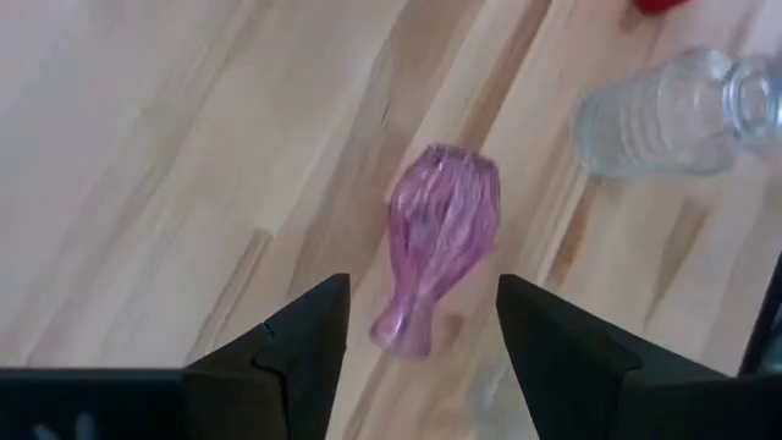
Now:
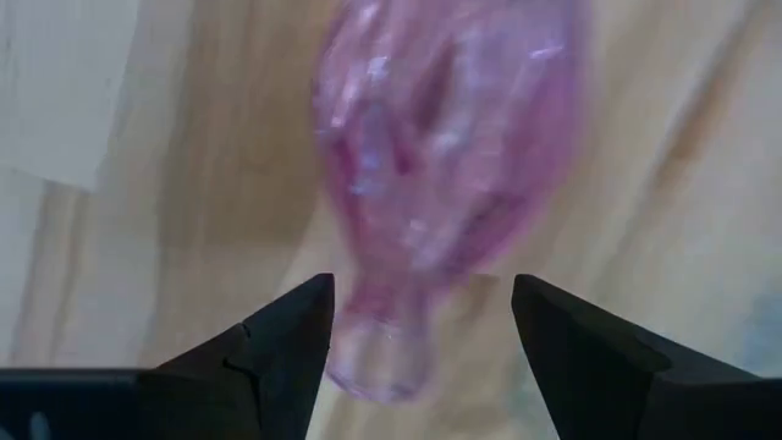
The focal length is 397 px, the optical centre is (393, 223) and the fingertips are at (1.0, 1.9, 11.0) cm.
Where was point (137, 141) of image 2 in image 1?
[301, 216]
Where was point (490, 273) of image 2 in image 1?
[461, 315]
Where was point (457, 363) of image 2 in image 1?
[439, 372]
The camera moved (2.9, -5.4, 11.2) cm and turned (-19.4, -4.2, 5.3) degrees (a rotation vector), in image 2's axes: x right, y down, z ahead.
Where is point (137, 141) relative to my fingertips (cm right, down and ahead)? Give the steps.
In image 1: (301, 216)
Lens distortion: small
Corrected for the turn = (301, 216) rotated by (19.4, 4.2, -5.3) degrees = (320, 85)
Disparity in x = 320 - 137 = 183 px
Pixels from centre = 320 - 393 = -73 px
Depth = (focal length * move right - pixels from centre * move ahead) / disparity = (397 * 2.9 - (-73) * 11.2) / 183 = (1151.3 - (-817.6)) / 183 = 1968.9 / 183 = 10.8 cm
Right of the camera: about -7.1 cm
Down from the camera: about -2.3 cm
Offset = (right, down, depth) - fingertips = (-7.1, -2.3, 10.8) - (1.0, 1.9, 11.0) = (-8.1, -4.2, -0.2) cm
If I closed now, would that point be between the fingertips? no
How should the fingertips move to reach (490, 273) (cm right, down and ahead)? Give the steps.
In image 1: (461, 315)
Lens distortion: small
Corrected for the turn = (461, 315) rotated by (19.4, 4.2, -5.3) degrees = (492, 171)
Disparity in y = 171 - 273 = -102 px
Pixels from centre = 171 - 223 = -52 px
Depth = (focal length * move down - pixels from centre * move ahead) / disparity = (397 * (-5.4) - (-52) * 11.2) / (-102) = (-2143.8 - (-582.4)) / (-102) = -1561.4 / (-102) = 15.3 cm
Right of the camera = (x - centre x) * depth / focal length = (490 - 393) * 15.3 / 397 = 3.7 cm
Down from the camera = (y - centre y) * depth / focal length = (273 - 223) * 15.3 / 397 = 1.9 cm
Offset = (right, down, depth) - fingertips = (3.7, 1.9, 15.3) - (1.0, 1.9, 11.0) = (2.7, 0.0, 4.3) cm
If I closed now, would that point be between the fingertips? no
